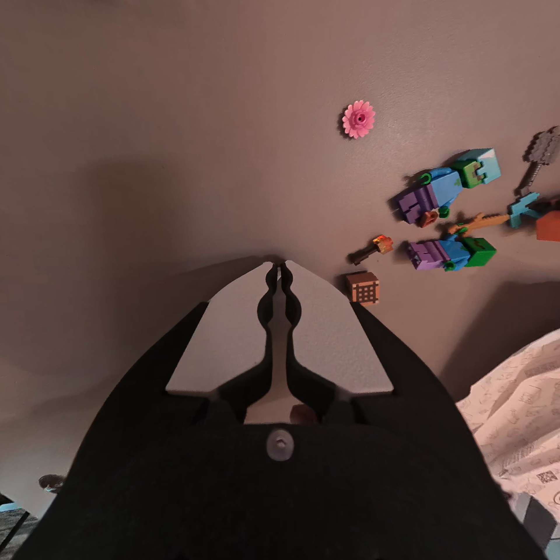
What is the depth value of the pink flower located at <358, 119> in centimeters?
~11.3 cm
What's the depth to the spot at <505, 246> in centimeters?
~14.4 cm
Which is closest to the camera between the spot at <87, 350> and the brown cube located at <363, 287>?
The brown cube located at <363, 287>
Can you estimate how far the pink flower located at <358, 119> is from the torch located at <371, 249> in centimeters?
~6.7 cm
